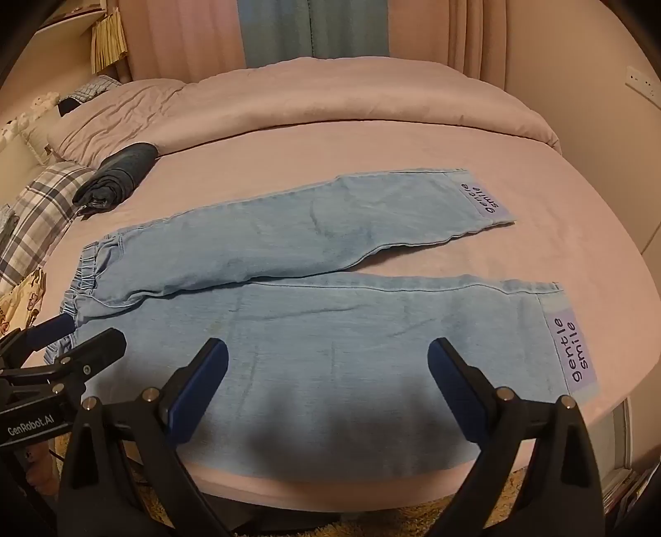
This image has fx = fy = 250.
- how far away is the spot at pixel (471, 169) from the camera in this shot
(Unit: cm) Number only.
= 40.2
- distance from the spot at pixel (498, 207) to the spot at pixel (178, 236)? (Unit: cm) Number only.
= 47.5
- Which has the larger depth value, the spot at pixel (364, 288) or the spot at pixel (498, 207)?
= spot at pixel (498, 207)
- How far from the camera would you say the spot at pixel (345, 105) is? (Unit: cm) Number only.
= 54.3
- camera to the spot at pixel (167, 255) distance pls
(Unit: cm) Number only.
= 28.4
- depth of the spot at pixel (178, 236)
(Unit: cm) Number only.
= 30.7
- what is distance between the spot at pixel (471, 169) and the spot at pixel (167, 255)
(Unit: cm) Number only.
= 52.1
